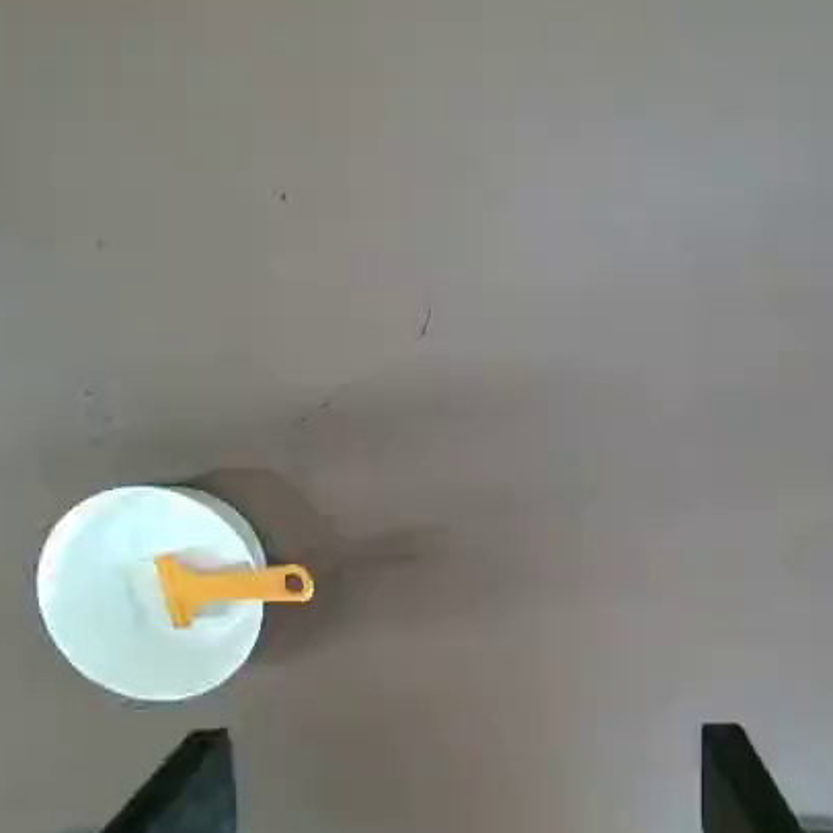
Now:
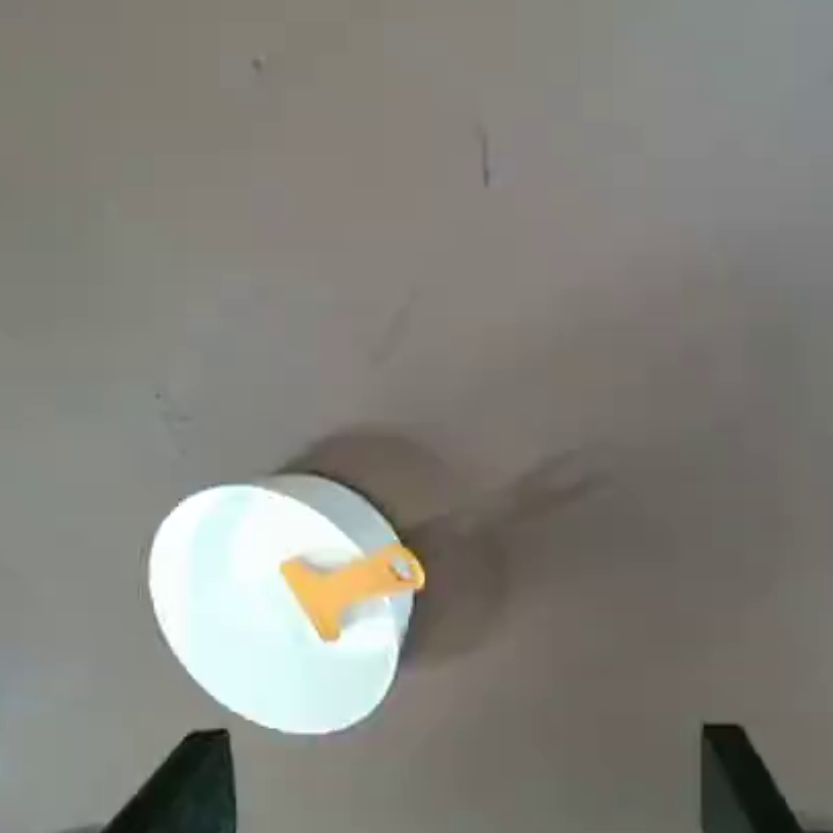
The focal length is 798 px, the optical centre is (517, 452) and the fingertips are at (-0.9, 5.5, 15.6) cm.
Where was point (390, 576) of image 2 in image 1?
[277, 587]
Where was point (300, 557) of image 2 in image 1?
[177, 556]
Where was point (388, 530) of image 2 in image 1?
[261, 552]
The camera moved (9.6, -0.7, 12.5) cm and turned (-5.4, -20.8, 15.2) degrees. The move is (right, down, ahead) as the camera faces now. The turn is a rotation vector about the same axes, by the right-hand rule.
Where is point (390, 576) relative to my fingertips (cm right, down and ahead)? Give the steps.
Match in image 1: (277, 587)
Lens distortion: small
Corrected for the turn = (277, 587) rotated by (5.4, 20.8, -15.2) degrees = (603, 525)
Shift in x = 603 - 390 = 213 px
Pixels from centre = 603 - 517 = 86 px
Depth = (focal length * move right - pixels from centre * move ahead) / shift = (798 * 9.6 - 86 * 12.5) / 213 = (7660.8 - 1075) / 213 = 6585.8 / 213 = 30.9 cm
Right of the camera = (x - centre x) * depth / focal length = (390 - 517) * 30.9 / 798 = -4.9 cm
Down from the camera = (y - centre y) * depth / focal length = (576 - 452) * 30.9 / 798 = 4.8 cm
From the fingertips = (right, down, depth) - fingertips = (-4.9, 4.8, 30.9) - (-0.9, 5.5, 15.6) = (-4.0, -0.7, 15.3) cm
Would closing now pinch that exact spot? no
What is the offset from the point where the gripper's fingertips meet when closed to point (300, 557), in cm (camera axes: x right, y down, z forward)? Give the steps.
Match in image 1: (177, 556)
Lens distortion: small
Corrected for the turn = (177, 556) rotated by (5.4, 20.8, -15.2) degrees = (510, 517)
Shift in x = 510 - 300 = 210 px
Pixels from centre = 510 - 517 = -7 px
Depth = (focal length * move right - pixels from centre * move ahead) / shift = (798 * 9.6 - (-7) * 12.5) / 210 = (7660.8 - (-87.5)) / 210 = 7748.3 / 210 = 36.9 cm
Right of the camera = (x - centre x) * depth / focal length = (300 - 517) * 36.9 / 798 = -10.0 cm
Down from the camera = (y - centre y) * depth / focal length = (557 - 452) * 36.9 / 798 = 4.9 cm
From the fingertips = (right, down, depth) - fingertips = (-10.0, 4.9, 36.9) - (-0.9, 5.5, 15.6) = (-9.1, -0.6, 21.3) cm
Would closing now pinch that exact spot? no
